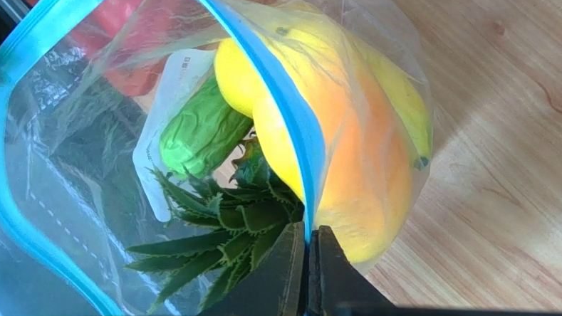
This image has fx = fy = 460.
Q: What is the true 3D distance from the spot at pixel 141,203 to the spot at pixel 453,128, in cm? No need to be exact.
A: 21 cm.
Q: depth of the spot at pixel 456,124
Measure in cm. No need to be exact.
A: 31 cm.
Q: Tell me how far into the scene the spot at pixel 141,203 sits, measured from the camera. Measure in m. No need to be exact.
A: 0.22 m.
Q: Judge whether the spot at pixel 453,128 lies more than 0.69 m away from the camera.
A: No.
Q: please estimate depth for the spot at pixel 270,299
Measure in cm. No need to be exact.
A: 9 cm.
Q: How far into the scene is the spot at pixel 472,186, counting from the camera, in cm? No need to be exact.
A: 32 cm.
